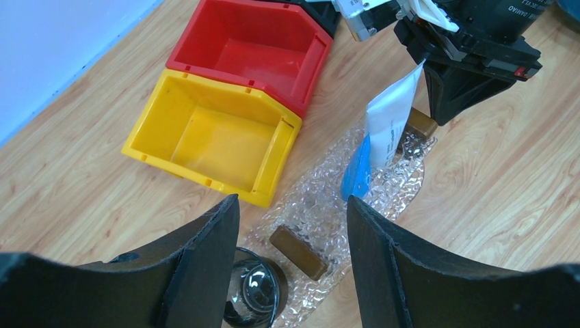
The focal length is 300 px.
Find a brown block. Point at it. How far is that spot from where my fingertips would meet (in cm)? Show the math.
Where the fingertips would meet: pixel (292, 201), depth ~ 14.9 cm
Brown block: pixel (291, 245), depth ~ 27.6 cm
Ahead = object depth - fingertip depth = 27.6 - 14.9 = 12.7 cm
Right of the fingertips ~ -0.3 cm
Down from the fingertips ~ 5.6 cm
Straight-line distance = sqrt(ahead**2 + right**2 + down**2) = sqrt(12.7**2 + (-0.3)**2 + 5.6**2) = 13.9 cm
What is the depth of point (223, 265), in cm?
11.2
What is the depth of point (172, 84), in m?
0.38
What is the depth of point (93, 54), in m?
0.51
